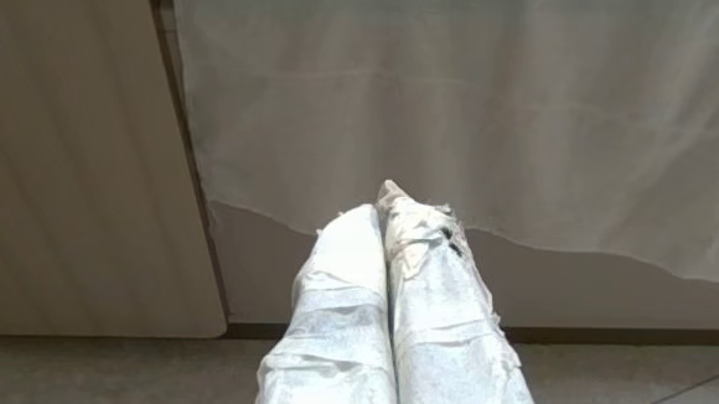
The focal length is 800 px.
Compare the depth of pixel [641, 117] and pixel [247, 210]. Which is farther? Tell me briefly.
Pixel [247, 210], I'd say.
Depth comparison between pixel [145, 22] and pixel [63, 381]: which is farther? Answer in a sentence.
Pixel [63, 381] is the farther one.
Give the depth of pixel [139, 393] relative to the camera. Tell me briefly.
Approximately 72.0 cm.
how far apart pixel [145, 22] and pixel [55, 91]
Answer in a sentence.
I get 8.1 cm.
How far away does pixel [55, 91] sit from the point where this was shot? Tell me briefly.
45.9 cm, roughly.
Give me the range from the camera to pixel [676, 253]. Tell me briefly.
Estimated at 57.8 cm.
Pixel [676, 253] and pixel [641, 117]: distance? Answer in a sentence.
I'd say 14.4 cm.
